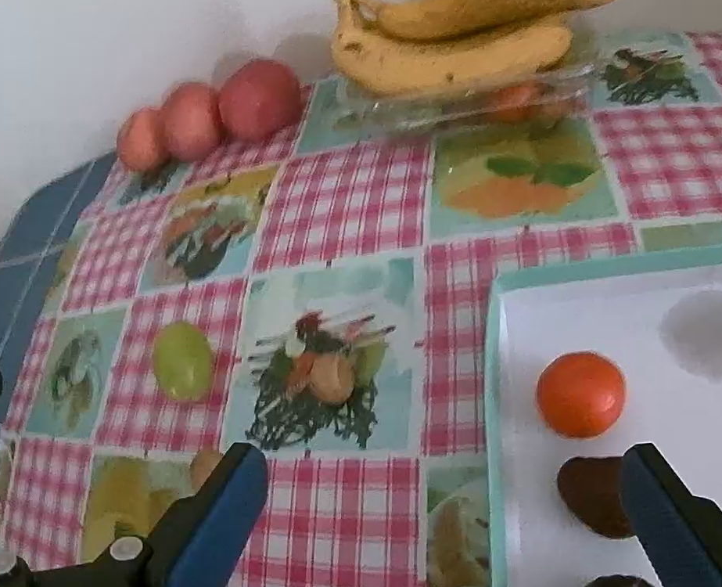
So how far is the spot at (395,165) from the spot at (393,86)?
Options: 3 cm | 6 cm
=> 6 cm
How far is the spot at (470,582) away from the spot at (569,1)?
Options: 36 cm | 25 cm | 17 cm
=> 36 cm
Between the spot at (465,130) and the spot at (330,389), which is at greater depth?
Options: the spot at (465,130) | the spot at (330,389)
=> the spot at (465,130)
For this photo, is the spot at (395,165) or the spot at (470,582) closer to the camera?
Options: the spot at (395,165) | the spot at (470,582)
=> the spot at (470,582)
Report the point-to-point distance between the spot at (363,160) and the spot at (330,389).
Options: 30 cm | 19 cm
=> 19 cm
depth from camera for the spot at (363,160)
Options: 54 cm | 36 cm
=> 36 cm
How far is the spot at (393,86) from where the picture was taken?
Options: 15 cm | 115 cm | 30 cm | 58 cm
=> 30 cm
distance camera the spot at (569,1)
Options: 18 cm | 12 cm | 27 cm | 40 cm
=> 27 cm
